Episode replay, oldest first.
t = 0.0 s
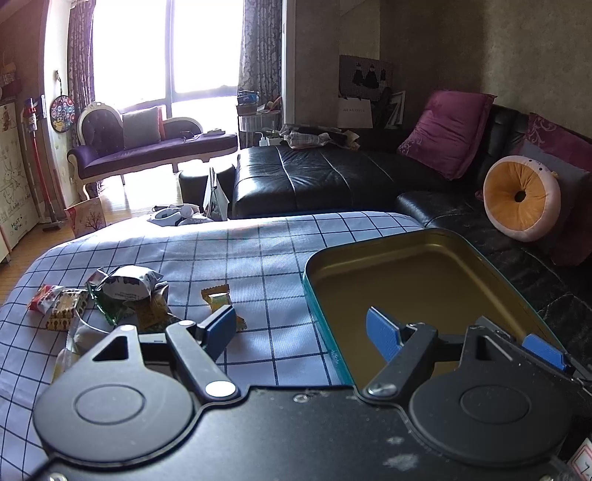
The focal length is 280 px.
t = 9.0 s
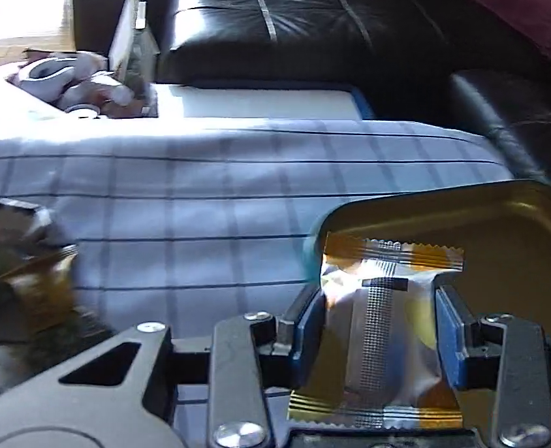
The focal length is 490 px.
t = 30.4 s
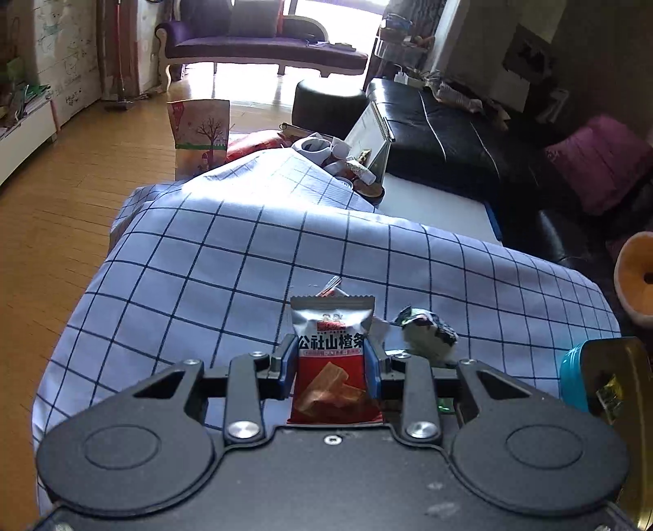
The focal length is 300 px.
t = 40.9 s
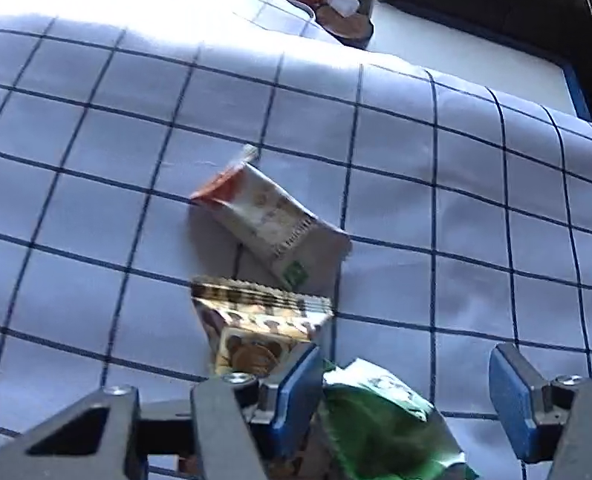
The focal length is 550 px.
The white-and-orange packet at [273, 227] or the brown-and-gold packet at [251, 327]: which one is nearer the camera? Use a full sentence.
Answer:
Of the white-and-orange packet at [273, 227] and the brown-and-gold packet at [251, 327], the shallower in depth is the brown-and-gold packet.
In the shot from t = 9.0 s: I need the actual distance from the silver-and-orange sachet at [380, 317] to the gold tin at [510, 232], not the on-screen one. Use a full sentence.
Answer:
The actual distance between the silver-and-orange sachet at [380, 317] and the gold tin at [510, 232] is close to 23.1 centimeters.
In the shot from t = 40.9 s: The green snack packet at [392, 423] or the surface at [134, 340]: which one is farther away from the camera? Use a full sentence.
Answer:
Of the two, the green snack packet at [392, 423] and the surface at [134, 340], the farther is the surface at [134, 340].
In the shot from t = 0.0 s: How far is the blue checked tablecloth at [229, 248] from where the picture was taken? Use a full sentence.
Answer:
Looking through the camera, the blue checked tablecloth at [229, 248] is about 32.5 centimeters away.
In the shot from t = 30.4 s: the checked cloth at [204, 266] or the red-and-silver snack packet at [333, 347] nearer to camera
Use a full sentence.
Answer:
Comparing the checked cloth at [204, 266] and the red-and-silver snack packet at [333, 347], the smaller distance from the camera belongs to the red-and-silver snack packet.
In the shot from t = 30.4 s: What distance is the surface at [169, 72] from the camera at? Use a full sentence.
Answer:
The scene depth at the surface at [169, 72] is 169.9 centimeters.
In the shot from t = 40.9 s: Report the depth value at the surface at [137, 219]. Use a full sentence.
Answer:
From where the picture was taken, the surface at [137, 219] is about 21.5 centimeters away.
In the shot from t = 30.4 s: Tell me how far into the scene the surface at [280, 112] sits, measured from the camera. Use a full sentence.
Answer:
In camera coordinates, the surface at [280, 112] has a depth of 175.4 centimeters.
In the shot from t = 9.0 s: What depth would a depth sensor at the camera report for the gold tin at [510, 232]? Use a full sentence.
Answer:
The distance from the camera to the gold tin at [510, 232] is 31.8 centimeters.
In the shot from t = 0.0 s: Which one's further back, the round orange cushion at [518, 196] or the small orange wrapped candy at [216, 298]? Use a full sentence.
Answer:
Between the small orange wrapped candy at [216, 298] and the round orange cushion at [518, 196], the one that lies farther from the camera is the round orange cushion.
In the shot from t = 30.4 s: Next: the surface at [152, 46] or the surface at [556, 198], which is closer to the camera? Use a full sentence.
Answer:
Comparing the surface at [152, 46] and the surface at [556, 198], the smaller distance from the camera belongs to the surface at [556, 198].
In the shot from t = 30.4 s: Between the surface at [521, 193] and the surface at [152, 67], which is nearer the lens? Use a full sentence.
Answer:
Looking at the surface at [152, 67] and the surface at [521, 193], the camera sits closer to the surface at [521, 193].
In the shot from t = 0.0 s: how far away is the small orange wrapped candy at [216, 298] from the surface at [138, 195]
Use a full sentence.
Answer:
In the real scene, the surface at [138, 195] and the small orange wrapped candy at [216, 298] are separated by 252.1 centimeters, point to point.
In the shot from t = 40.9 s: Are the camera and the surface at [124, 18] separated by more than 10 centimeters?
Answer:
yep
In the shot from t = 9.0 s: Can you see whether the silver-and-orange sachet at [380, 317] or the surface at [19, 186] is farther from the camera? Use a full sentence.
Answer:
Of the silver-and-orange sachet at [380, 317] and the surface at [19, 186], the camera is farther from the surface at [19, 186].
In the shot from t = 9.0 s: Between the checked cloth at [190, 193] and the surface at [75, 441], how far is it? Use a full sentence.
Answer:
The distance from the surface at [75, 441] to the checked cloth at [190, 193] is 26.5 centimeters.
